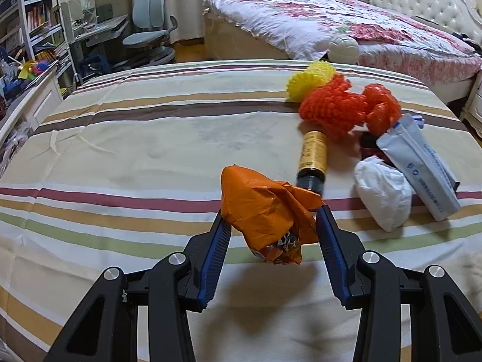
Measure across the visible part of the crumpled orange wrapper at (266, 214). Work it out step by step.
Physical span ≈ 3.3 cm
Endpoints: (253, 252), (279, 180)
Span in the image = √((279 − 253)² + (252 − 180)²) = 77 px
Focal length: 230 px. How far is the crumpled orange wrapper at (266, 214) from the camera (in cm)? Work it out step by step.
Depth = focal length × physical span / span in the image = 230 × 3.3 / 77 = 9.9 cm
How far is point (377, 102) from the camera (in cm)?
19.9
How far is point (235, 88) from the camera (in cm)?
31.2
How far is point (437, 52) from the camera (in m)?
0.852
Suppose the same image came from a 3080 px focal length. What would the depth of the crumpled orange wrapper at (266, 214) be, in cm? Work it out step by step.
Depth = focal length × physical span / span in the image = 3080 × 3.3 / 77 = 132.0 cm
